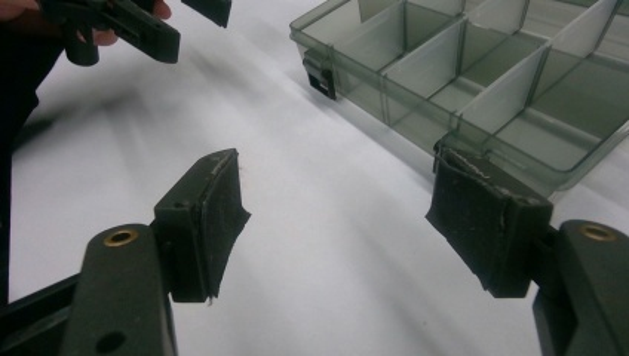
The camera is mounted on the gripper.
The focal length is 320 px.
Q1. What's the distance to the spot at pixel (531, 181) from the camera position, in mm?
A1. 128 mm

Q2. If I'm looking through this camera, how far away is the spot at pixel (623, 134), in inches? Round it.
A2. 5 in

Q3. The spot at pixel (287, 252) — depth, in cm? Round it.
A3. 17 cm

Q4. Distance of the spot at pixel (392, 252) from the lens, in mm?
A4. 159 mm

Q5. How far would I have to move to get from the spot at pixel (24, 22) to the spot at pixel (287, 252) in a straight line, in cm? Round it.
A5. 29 cm

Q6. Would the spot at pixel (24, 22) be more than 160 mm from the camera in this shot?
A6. yep

